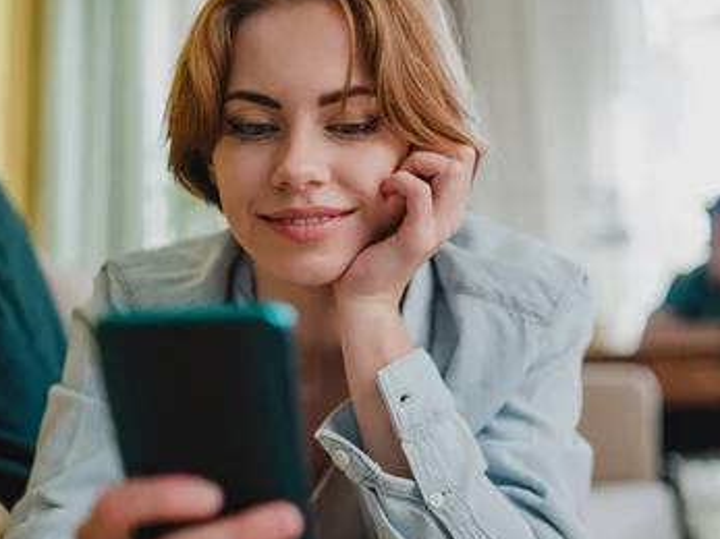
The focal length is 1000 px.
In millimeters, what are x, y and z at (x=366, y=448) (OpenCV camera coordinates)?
(4, 122, 679)

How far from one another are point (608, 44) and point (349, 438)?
8.14ft

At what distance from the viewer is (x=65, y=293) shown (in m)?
1.27

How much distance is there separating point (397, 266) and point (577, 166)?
2349 millimetres

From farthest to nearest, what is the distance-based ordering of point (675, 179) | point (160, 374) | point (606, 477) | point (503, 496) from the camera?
point (675, 179), point (606, 477), point (503, 496), point (160, 374)

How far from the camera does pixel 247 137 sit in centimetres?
75

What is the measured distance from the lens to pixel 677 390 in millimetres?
2259

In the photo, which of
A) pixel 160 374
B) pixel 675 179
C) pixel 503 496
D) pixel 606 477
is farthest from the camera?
pixel 675 179

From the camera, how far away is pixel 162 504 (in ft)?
1.36

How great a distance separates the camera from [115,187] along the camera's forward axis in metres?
3.21

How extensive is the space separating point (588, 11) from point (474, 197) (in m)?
0.64

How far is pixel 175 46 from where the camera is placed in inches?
127

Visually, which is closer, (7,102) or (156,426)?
(156,426)

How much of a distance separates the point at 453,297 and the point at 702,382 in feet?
5.26

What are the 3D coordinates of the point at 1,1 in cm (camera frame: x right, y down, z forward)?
(-113, -84, 320)

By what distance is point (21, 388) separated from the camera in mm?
911

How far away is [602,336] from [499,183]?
58cm

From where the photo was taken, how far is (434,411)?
0.66m

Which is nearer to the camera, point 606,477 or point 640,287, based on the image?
point 606,477

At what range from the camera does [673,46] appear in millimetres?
2913

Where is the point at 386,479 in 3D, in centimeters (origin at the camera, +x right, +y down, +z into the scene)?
(2, 14, 65)

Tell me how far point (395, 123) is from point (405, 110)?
0.01m

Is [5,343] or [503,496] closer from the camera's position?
[503,496]
